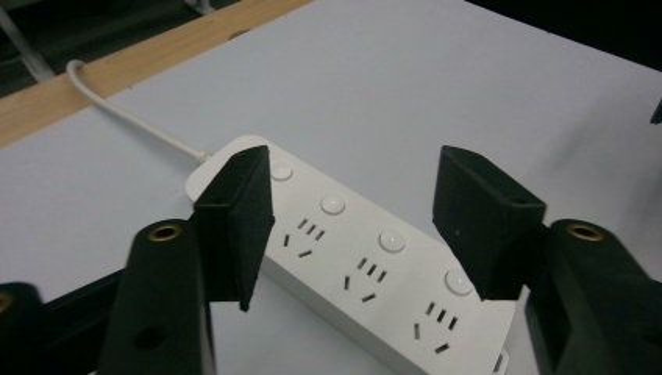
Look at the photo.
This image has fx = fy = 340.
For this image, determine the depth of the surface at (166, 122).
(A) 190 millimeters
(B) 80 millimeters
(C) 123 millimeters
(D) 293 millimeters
D

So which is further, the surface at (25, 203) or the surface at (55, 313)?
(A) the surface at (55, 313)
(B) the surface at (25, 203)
B

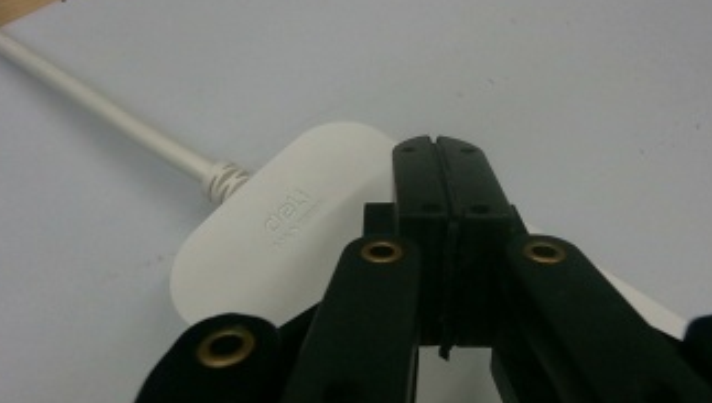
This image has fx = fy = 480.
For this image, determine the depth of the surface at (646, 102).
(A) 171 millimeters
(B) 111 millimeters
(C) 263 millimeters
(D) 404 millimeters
A

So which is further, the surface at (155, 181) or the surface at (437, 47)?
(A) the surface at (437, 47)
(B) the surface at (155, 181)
A

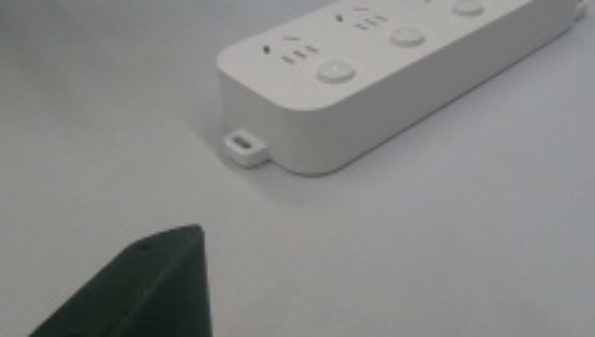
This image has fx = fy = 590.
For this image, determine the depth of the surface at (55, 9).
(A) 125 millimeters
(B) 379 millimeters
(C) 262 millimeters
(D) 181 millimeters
B

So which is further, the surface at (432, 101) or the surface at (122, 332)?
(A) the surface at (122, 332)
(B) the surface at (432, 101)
B

